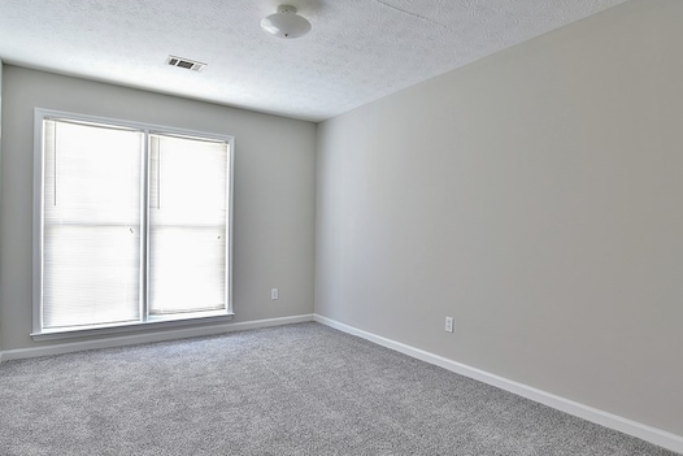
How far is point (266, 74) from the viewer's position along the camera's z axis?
3763 mm

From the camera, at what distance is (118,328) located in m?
4.08

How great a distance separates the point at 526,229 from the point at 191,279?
3339 mm

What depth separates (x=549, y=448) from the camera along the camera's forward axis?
93.4 inches

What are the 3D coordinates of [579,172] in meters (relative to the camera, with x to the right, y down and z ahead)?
(1.52, -0.36, 2.83)

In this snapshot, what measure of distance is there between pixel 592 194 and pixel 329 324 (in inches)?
129

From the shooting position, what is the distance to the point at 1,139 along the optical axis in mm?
3545

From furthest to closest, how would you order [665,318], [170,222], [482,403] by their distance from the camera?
[170,222] > [482,403] > [665,318]

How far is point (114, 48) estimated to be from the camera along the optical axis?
10.5 feet

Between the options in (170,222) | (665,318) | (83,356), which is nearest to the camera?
(665,318)

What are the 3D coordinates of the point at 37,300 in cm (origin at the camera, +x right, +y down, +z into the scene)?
(-273, 65, 370)

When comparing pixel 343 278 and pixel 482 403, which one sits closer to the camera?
pixel 482 403

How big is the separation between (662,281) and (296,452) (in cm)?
221

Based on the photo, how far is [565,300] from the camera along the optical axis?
9.50 feet

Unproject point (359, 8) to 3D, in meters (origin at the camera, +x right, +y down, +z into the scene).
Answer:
(0.10, -1.35, 2.66)

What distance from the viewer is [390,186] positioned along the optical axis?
4328mm

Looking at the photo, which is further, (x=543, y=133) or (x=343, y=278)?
(x=343, y=278)

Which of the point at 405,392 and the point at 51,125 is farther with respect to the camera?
the point at 51,125

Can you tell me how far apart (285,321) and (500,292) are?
9.08 feet

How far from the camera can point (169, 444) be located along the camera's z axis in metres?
2.28

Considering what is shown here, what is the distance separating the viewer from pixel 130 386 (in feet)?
10.2

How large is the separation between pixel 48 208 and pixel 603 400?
15.0 feet

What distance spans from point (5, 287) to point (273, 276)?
2.60 meters
